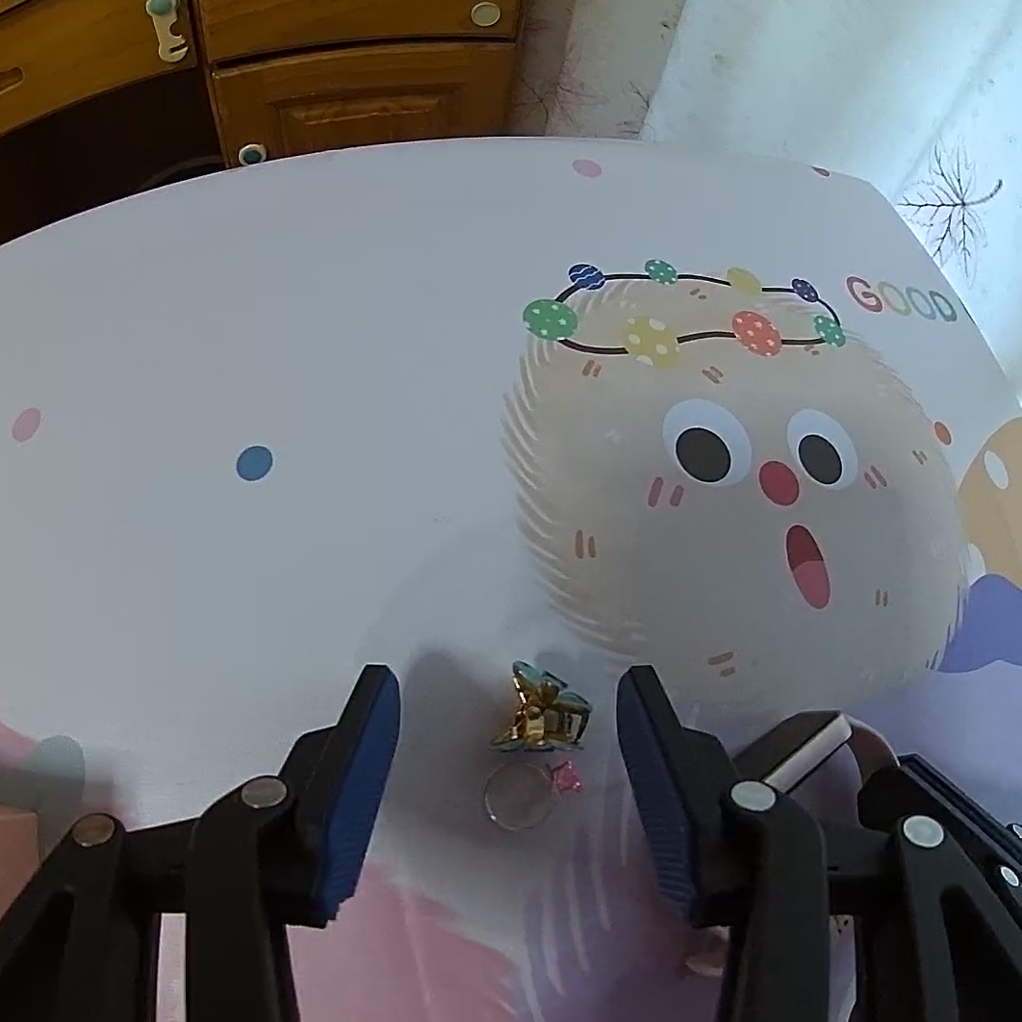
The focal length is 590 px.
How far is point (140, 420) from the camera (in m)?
0.15
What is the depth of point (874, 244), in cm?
23.0
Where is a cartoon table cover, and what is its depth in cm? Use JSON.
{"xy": [105, 512], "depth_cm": 14.1}
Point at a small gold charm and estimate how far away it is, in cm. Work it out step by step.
Position in the image: (553, 716)
Endpoints: (534, 750), (555, 676)
Size in the image = √((555 − 534)² + (750 − 676)²) = 77 px
Actual size ≈ 1.7 cm
Depth = focal length × actual size / size in the image = 590 × 1.7 / 77 = 13.0 cm
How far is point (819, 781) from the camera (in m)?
0.14
